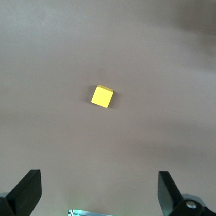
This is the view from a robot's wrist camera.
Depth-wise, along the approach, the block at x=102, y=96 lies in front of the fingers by 0.412 metres.
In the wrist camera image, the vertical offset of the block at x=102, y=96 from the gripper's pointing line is 0.033 metres up.
